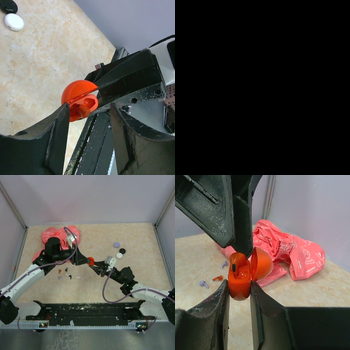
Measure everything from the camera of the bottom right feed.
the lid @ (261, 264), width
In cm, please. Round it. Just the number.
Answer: 2
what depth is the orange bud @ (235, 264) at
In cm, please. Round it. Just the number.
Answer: 12
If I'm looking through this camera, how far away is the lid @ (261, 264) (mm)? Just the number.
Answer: 118
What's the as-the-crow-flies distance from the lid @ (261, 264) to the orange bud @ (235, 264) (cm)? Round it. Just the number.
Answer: 2
